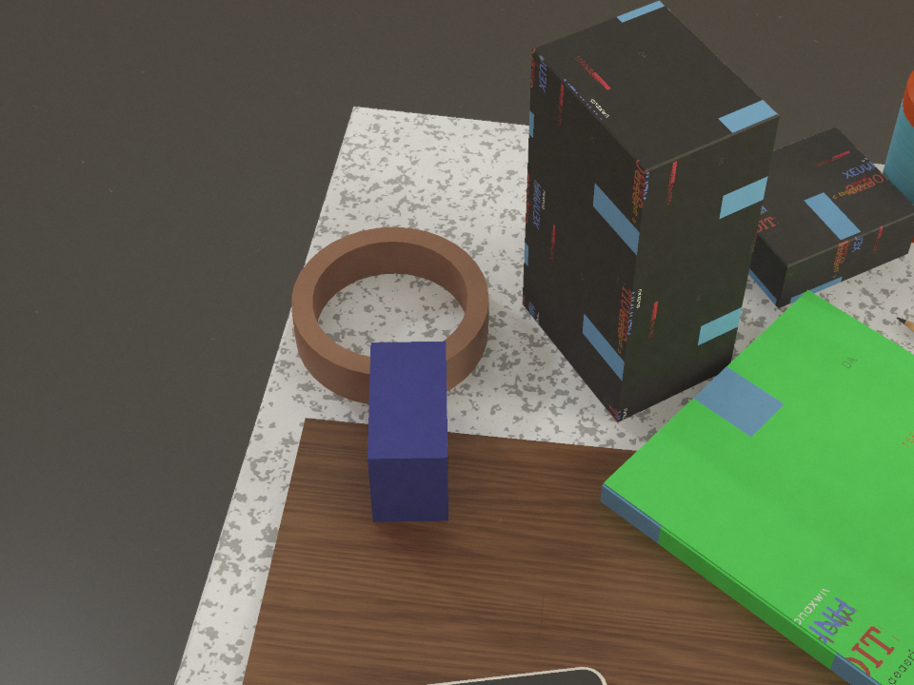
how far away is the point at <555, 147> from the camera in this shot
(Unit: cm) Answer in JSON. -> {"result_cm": 71}
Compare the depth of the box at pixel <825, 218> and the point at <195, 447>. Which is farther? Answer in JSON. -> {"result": "point at <195, 447>"}
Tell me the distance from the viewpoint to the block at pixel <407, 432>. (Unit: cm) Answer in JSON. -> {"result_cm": 70}
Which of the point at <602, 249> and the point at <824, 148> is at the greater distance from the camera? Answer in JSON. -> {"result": "point at <824, 148>"}
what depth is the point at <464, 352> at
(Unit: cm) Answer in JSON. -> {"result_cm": 77}
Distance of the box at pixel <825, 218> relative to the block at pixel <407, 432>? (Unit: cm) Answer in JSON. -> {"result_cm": 25}
